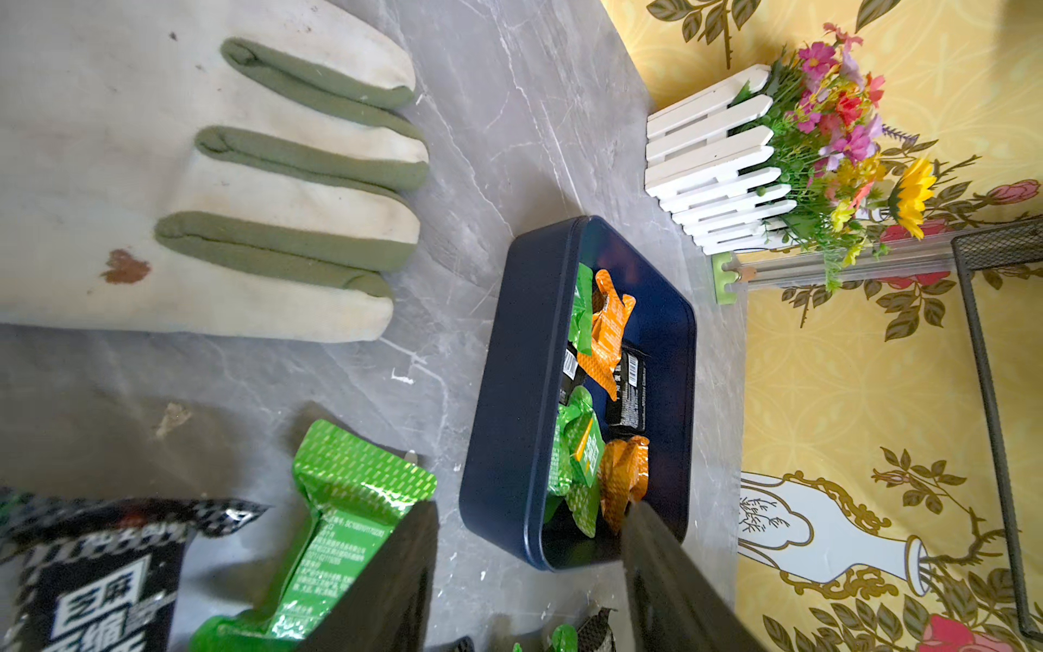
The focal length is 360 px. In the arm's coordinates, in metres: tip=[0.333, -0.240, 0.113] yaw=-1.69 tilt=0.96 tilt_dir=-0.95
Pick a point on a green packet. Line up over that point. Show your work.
Green packet: pixel (360, 487)
Where the gripper would land: (359, 453)
Offset right in the image ≈ 0.001 m
Offset up in the image ≈ -0.014 m
Image right, in the arm's axes = (cos(yaw), sin(yaw)) = (cos(-1.69), sin(-1.69)) = (-0.119, -0.993)
Image up, in the arm's axes = (-sin(yaw), cos(yaw)) = (0.993, -0.119)
Move = offset right · image right + offset up · image up = 0.001 · (-0.119, -0.993) + (-0.014) · (0.993, -0.119) = (-0.014, 0.001) m
Goal = tip + move = (0.333, -0.240) + (-0.014, 0.001) = (0.319, -0.239) m
Distance to move = √((-0.014)² + 0.001²) = 0.014 m
Lined up before moving (within 0.02 m)? 0.014 < 0.02, so yes
